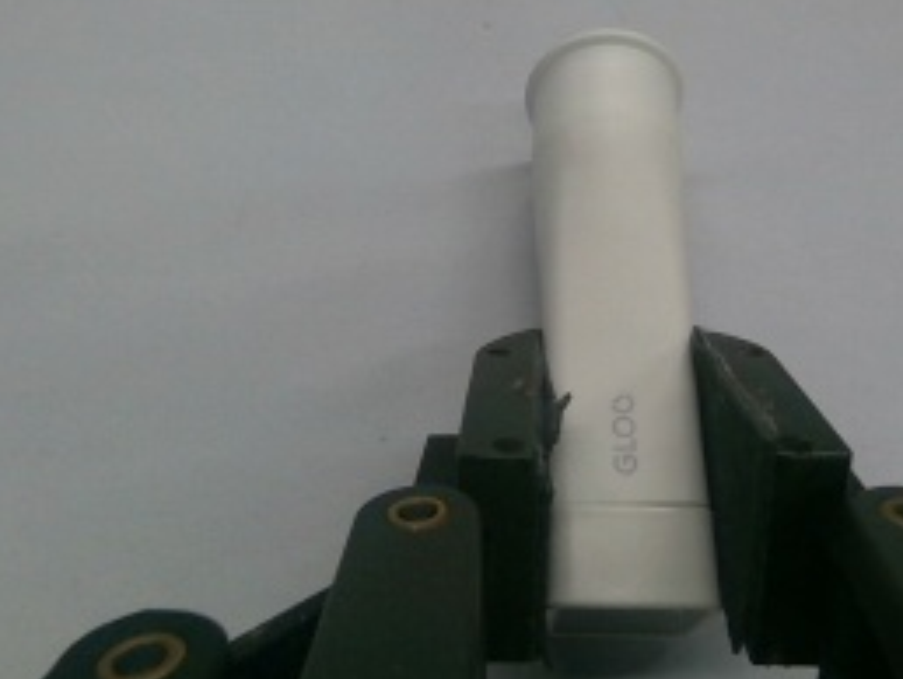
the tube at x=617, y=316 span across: 18 millimetres
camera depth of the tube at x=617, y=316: 89 millimetres
